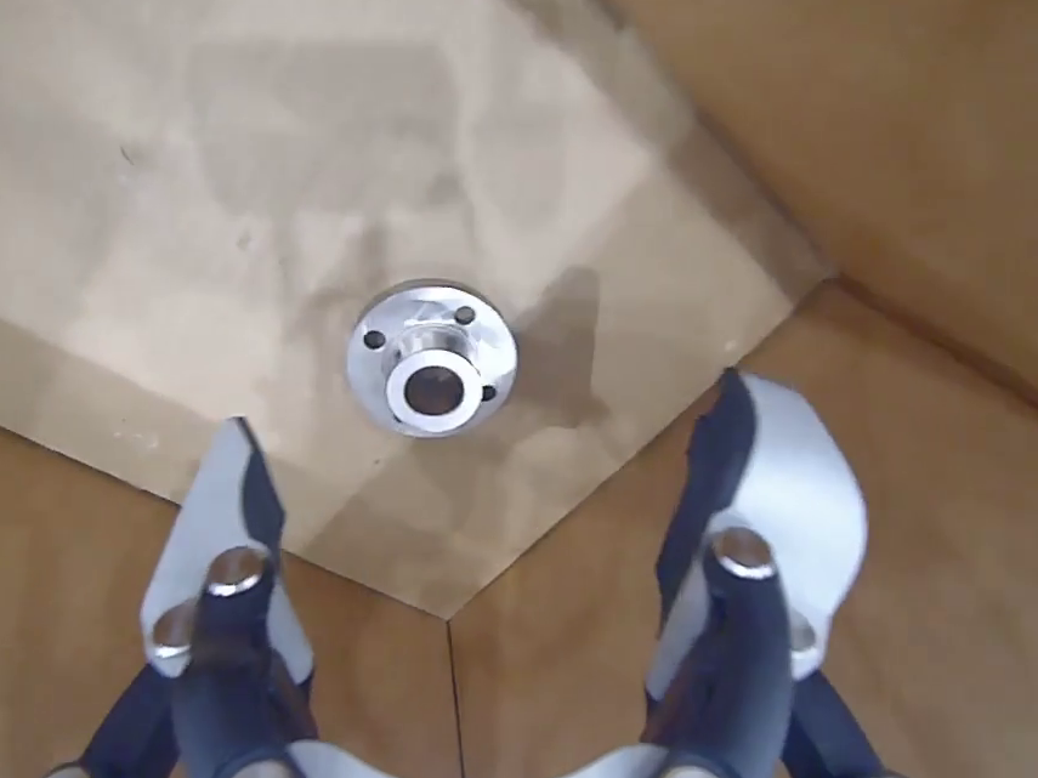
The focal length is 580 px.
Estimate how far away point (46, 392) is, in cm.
18.8
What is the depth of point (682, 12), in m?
0.122
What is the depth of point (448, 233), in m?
0.176
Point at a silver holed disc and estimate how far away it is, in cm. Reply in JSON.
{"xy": [430, 353], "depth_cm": 18.2}
